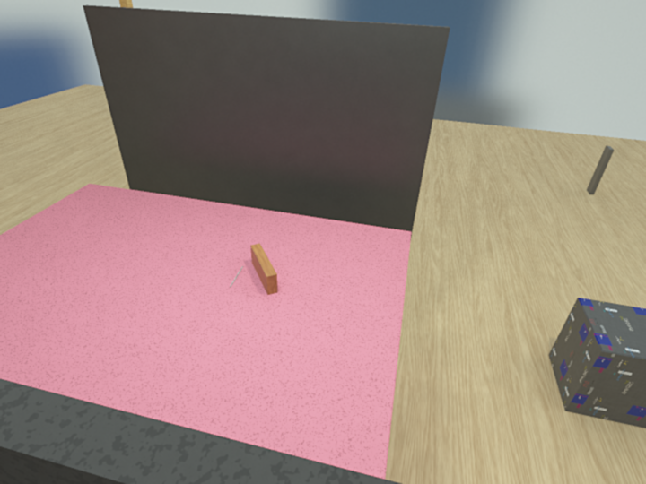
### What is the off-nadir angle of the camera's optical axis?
approx. 57 degrees

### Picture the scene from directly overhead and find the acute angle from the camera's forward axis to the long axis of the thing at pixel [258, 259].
approx. 25 degrees

